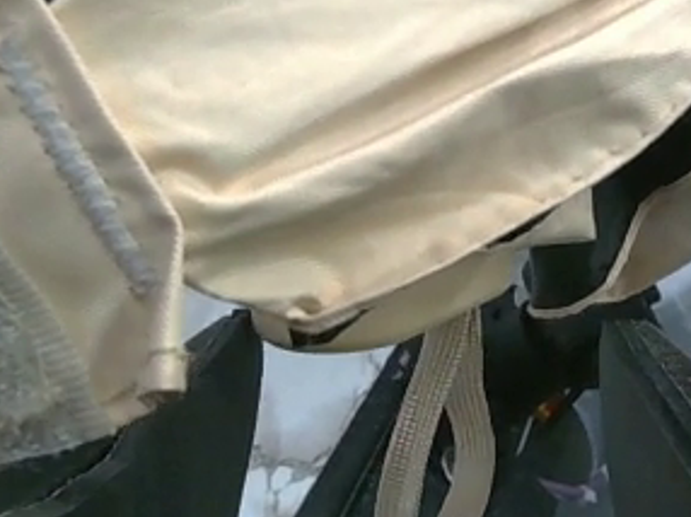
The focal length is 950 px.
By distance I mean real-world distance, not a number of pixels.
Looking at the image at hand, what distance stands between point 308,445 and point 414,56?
462 mm

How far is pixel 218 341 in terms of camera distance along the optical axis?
133 mm

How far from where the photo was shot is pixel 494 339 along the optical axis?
63.2cm

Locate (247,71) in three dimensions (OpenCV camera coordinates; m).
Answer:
(-0.009, -0.018, 0.092)

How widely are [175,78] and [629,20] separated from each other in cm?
4.8

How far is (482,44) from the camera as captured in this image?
0.096 meters

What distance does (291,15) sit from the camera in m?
0.093

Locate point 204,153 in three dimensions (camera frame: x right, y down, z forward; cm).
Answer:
(-1.3, -1.0, 9.1)

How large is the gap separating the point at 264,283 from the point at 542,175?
0.033m

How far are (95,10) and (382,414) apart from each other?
1.694 ft

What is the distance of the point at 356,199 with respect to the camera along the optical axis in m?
0.099

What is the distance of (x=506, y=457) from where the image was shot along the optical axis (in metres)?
0.627

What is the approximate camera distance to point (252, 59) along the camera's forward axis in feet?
0.303

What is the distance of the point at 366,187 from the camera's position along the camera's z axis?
0.098m

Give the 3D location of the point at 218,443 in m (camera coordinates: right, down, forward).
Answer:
(-0.016, 0.024, 0.126)

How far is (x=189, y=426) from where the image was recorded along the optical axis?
0.113 metres
